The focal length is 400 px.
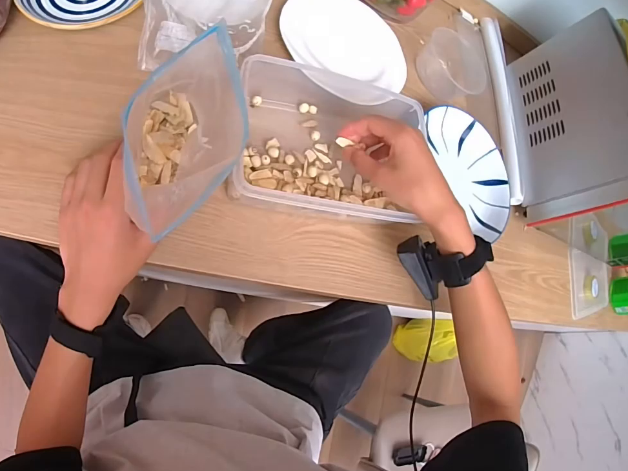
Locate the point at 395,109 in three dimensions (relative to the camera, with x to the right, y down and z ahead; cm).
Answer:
(11.3, -16.4, 50.3)

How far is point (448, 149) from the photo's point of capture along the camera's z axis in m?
0.56

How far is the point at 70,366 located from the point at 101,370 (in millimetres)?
214

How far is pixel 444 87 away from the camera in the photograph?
591mm

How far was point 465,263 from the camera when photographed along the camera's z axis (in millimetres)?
371

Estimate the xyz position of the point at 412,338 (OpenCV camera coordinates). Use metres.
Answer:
(0.390, 0.387, 1.469)

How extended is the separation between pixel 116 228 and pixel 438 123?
1.480 feet

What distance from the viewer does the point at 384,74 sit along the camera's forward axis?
0.52 meters

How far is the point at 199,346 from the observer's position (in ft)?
2.06

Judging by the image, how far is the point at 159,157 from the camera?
0.32 meters

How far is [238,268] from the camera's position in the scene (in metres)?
0.39

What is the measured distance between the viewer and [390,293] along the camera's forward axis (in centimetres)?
46.7

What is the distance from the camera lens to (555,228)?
0.68 meters

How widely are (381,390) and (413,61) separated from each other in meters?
1.27

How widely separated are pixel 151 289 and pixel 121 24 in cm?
90.0

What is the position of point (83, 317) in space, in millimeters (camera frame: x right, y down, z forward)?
(-202, 75, 305)

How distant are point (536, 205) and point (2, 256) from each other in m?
0.89

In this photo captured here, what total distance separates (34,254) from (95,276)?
332mm
